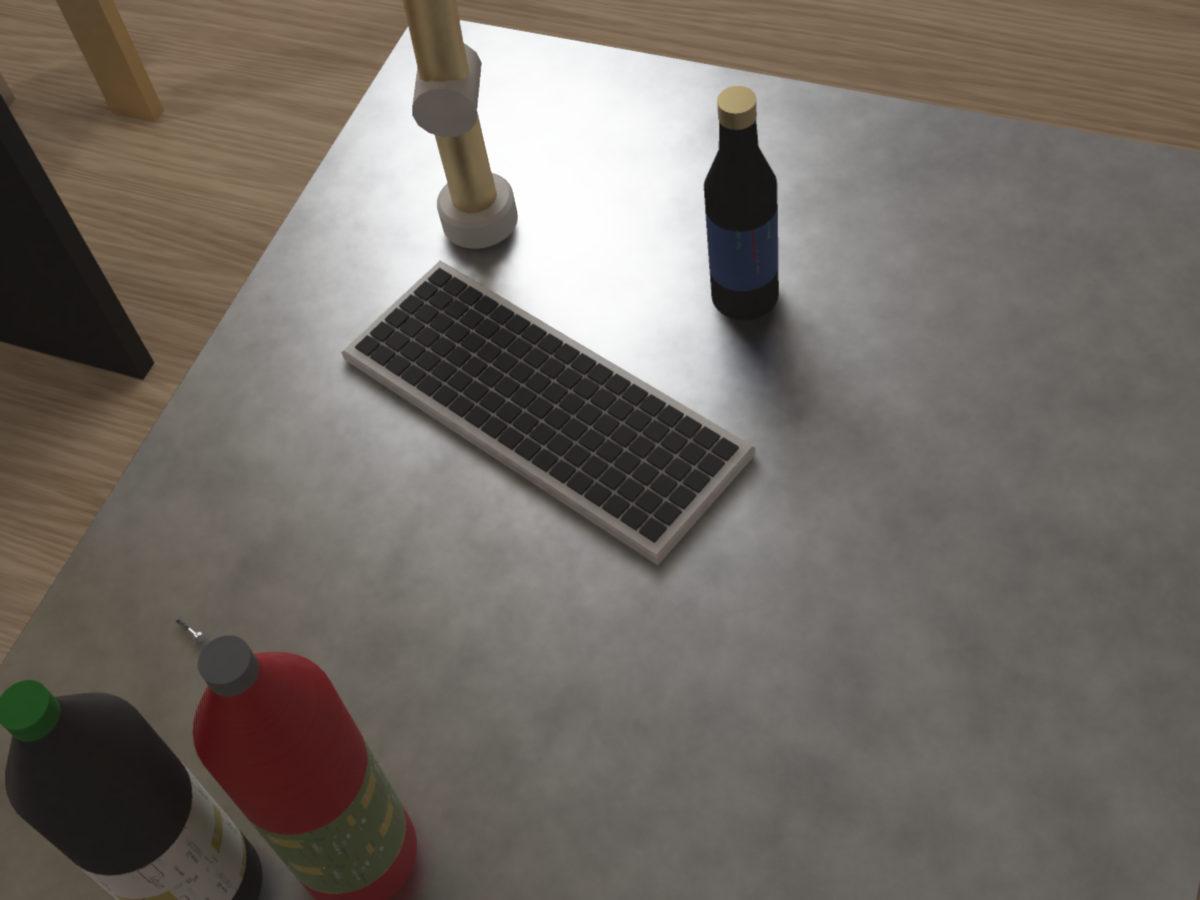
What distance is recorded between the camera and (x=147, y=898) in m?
0.983

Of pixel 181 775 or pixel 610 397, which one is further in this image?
pixel 610 397

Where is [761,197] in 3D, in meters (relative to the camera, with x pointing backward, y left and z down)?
(-1.218, -0.129, -0.202)

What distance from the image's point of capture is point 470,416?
4.220ft

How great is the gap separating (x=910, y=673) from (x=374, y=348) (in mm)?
542

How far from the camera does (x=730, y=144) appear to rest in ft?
3.876

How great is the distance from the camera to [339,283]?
1409 mm

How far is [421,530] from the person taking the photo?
49.12 inches

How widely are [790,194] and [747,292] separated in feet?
0.517

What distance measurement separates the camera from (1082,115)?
252.3 centimetres

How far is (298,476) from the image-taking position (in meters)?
1.291

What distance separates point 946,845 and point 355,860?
406 mm

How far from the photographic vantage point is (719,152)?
47.32 inches

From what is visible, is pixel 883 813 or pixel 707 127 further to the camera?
pixel 707 127

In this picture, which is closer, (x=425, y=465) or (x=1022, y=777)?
(x=1022, y=777)

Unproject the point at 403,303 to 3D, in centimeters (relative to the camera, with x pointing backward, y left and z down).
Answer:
(-136.5, 17.6, -13.2)

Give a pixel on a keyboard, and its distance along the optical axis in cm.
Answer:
[551, 409], 128.4 cm

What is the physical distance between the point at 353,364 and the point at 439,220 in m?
0.182
